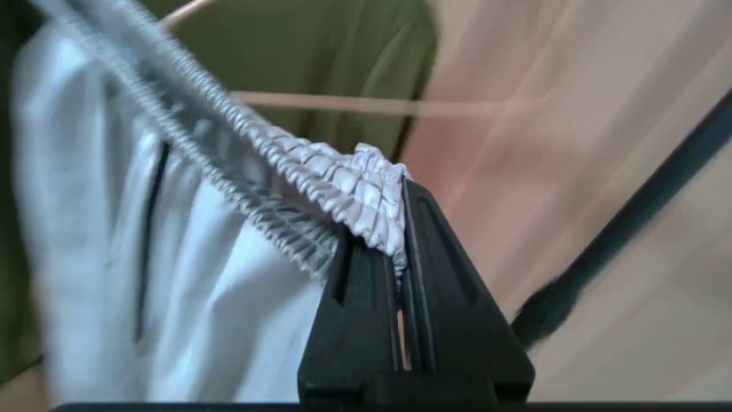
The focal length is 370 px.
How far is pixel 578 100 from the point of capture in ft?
1.488

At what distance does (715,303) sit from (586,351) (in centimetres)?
18.0

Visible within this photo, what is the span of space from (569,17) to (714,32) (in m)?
0.138

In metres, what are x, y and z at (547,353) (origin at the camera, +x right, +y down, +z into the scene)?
(0.303, 0.239, 0.610)

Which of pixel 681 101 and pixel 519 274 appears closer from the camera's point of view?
pixel 681 101

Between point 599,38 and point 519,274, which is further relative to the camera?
point 519,274

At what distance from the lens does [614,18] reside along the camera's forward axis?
406 millimetres

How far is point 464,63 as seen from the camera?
19.98 inches

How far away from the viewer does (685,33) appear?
0.383m

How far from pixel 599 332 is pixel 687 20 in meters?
0.426

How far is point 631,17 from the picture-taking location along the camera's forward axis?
397 mm

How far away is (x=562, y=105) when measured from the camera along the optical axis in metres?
0.465

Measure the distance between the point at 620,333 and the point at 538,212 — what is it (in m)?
0.227

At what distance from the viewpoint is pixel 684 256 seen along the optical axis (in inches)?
18.73

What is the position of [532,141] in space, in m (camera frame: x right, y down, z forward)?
(0.227, -0.092, 0.499)

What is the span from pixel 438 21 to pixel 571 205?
0.312 m

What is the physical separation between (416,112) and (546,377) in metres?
0.493

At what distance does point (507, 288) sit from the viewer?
598mm

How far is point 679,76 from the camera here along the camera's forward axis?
403 millimetres

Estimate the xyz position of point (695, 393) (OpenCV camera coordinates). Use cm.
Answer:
(48.1, 26.7, 53.3)
